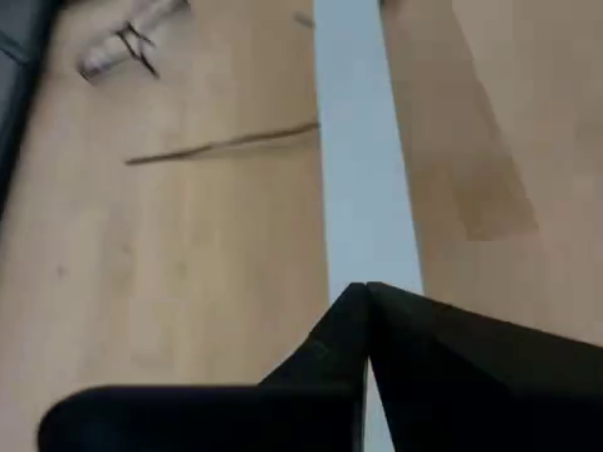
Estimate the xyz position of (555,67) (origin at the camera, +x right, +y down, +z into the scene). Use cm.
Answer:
(18.4, -11.5, 27.9)

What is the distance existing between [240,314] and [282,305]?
0.03 metres

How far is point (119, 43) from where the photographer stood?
0.49 metres

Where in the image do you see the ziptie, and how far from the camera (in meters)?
(221, 143), 0.368 meters

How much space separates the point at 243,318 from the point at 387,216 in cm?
13.3

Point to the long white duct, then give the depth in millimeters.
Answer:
[362,163], 239 millimeters

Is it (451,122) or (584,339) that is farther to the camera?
(451,122)

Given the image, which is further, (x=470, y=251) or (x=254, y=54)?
(x=254, y=54)

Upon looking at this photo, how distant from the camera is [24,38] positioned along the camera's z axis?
537mm

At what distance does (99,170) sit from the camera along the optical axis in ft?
1.35

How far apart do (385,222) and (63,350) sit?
0.28m

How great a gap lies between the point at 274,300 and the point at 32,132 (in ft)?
1.24

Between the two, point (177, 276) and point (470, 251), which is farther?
point (177, 276)

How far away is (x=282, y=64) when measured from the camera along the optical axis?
0.38 meters

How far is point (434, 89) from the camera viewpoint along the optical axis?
0.31 meters

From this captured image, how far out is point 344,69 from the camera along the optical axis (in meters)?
0.28

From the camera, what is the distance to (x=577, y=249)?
226 millimetres

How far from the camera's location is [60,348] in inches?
13.34

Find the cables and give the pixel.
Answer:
(124, 47)

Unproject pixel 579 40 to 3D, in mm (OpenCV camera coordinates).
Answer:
(204, -136, 281)
